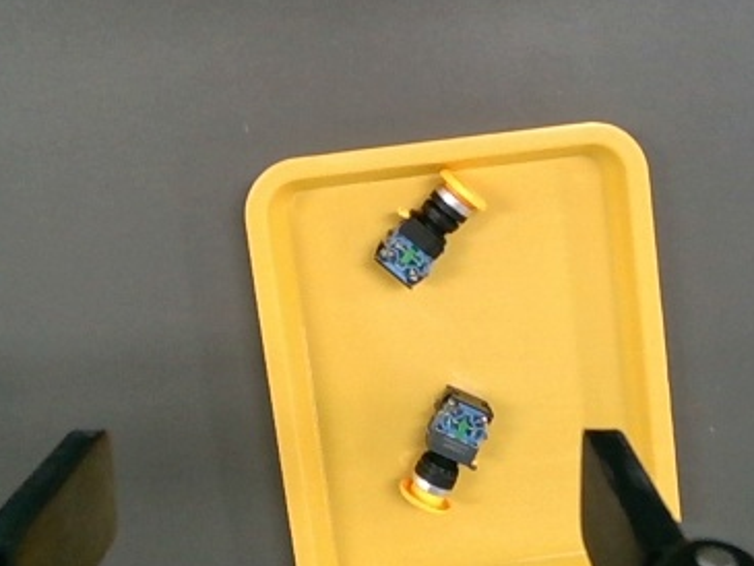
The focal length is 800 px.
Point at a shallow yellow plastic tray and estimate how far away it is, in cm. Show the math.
Position in the image: (536, 317)
Edges: (273, 404), (663, 356)
Size in the image = √((663 - 273)² + (404 - 356)²) = 393 px
Physical size ≈ 26.2 cm
Depth = focal length · physical size / size in the image = 800 · 26.2 / 393 = 53.3 cm
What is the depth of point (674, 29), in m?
0.54
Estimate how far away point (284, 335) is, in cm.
53.0
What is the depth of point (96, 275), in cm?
55.7
